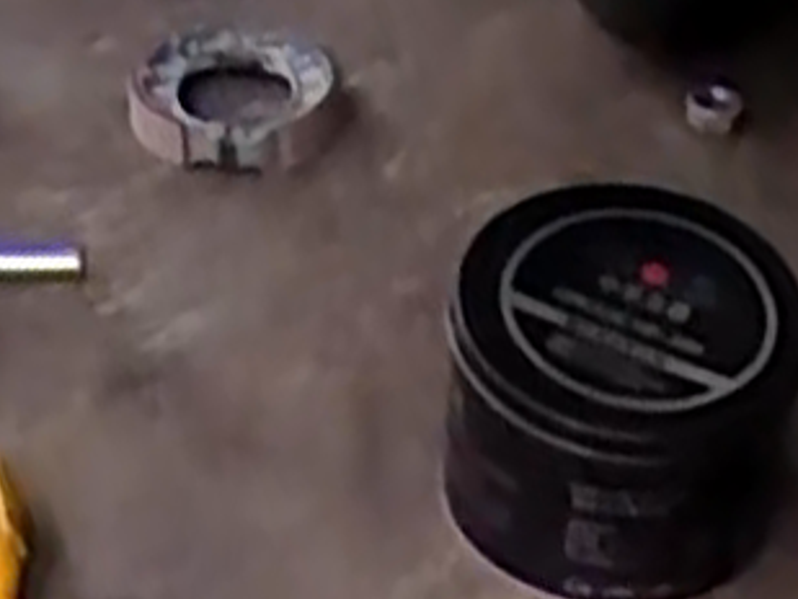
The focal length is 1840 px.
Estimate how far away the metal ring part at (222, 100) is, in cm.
92.1
